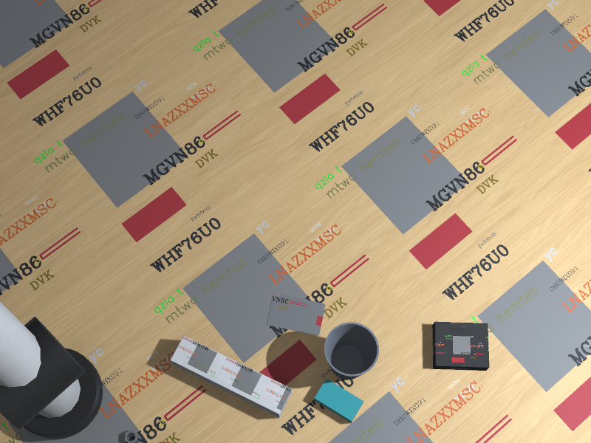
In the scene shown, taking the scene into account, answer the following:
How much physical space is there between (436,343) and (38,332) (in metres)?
0.609

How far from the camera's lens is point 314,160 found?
5.358 ft

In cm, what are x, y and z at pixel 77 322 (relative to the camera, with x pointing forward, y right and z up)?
(153.5, -34.9, -16.2)

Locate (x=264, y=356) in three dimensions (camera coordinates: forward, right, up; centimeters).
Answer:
(152.1, -5.0, -21.4)

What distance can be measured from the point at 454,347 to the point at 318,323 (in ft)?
0.719

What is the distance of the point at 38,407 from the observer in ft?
4.229

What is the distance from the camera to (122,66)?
5.540 feet

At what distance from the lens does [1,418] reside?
1.484 m

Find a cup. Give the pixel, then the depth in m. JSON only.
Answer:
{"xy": [351, 350], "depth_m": 1.521}

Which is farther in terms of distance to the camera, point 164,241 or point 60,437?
point 164,241

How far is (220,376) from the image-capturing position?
1.470 metres

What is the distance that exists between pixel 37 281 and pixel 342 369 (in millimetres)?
514

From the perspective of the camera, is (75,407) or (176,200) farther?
(176,200)

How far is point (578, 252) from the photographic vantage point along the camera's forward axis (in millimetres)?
1584

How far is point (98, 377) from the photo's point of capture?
1.481m

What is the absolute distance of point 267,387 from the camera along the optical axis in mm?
1465

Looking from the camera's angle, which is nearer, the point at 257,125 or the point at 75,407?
the point at 75,407

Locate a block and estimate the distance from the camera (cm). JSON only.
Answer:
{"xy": [338, 400], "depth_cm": 147.7}

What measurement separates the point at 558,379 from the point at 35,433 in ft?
2.675
